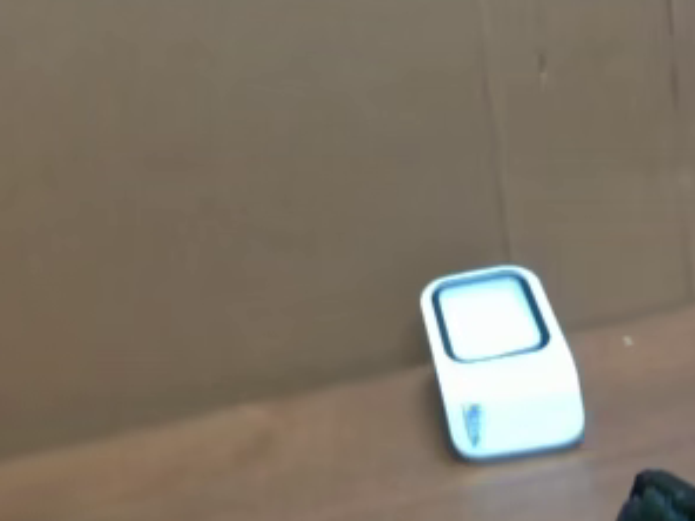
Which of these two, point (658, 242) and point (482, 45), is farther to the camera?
point (658, 242)

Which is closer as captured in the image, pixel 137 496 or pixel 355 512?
pixel 355 512

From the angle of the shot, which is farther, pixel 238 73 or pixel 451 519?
pixel 238 73

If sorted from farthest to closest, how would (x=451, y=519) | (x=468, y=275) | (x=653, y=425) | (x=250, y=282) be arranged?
(x=250, y=282) → (x=468, y=275) → (x=653, y=425) → (x=451, y=519)

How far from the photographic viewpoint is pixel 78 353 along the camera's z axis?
668 mm

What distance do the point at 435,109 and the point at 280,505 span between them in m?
0.320

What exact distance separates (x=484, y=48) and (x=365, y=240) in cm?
17.8

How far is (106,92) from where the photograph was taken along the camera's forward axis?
577 millimetres

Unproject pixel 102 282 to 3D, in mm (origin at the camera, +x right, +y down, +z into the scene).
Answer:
(-213, 20, 642)

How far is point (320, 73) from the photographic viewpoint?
1.922ft

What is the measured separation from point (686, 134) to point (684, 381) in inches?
7.60

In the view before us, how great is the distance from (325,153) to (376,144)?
1.63 inches

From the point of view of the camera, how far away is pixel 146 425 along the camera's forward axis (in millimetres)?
673

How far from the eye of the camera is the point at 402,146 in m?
0.615

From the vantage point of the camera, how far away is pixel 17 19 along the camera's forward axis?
0.549m

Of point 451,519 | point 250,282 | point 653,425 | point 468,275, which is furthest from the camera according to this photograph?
point 250,282

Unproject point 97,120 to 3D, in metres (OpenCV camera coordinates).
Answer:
(-0.200, -0.111, 0.586)

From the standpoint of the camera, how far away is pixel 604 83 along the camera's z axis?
2.003 ft

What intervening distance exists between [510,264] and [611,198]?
9.5 centimetres

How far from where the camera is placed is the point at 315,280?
65.6cm

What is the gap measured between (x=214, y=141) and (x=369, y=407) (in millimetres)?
250

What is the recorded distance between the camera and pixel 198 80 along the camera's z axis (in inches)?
22.83

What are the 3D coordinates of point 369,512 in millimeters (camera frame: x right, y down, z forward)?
(13, 170, 525)
